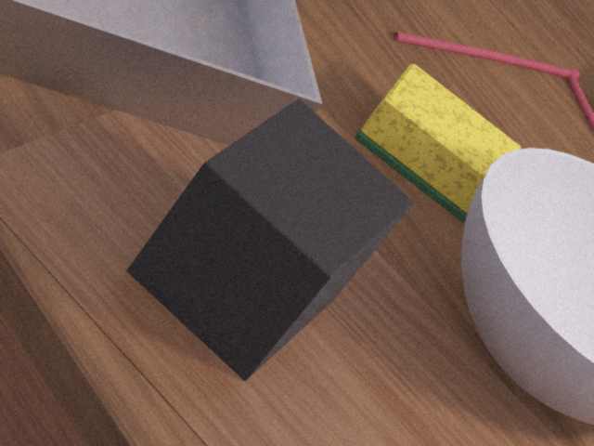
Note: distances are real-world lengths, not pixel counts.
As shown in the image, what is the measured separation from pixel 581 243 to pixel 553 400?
6.06 inches

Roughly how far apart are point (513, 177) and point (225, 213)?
0.26m

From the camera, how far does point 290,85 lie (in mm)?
1072

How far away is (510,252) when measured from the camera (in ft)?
3.62

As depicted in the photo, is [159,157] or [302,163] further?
[159,157]

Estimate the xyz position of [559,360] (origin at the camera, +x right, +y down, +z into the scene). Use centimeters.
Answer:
(14.0, 7.3, 96.7)

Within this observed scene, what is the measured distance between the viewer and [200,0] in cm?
113.5

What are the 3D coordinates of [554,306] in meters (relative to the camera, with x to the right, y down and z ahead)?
(0.158, 0.051, 1.110)

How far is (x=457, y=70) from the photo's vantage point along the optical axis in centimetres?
125.9

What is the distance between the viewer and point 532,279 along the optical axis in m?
1.11

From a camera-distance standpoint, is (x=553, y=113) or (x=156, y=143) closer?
(x=156, y=143)

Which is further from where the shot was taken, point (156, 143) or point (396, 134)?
point (396, 134)

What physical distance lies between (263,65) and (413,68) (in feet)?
0.34

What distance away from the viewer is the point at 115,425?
33.58 inches

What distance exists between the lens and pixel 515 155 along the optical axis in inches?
41.88

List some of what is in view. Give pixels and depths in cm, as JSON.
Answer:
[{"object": "box", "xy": [268, 236], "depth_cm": 87.7}]

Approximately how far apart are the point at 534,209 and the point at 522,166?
1.48 inches

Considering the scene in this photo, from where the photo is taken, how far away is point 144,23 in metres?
1.08
